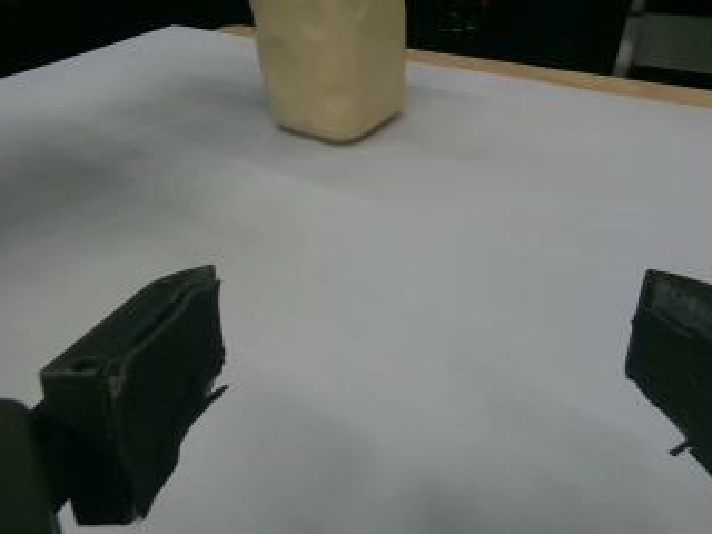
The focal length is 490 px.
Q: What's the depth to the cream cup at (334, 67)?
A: 12 inches
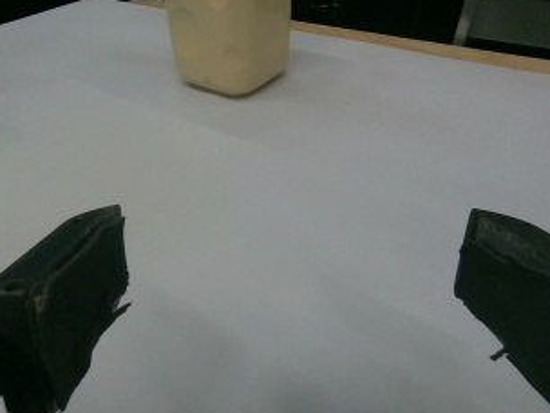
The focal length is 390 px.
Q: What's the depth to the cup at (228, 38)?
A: 12 inches
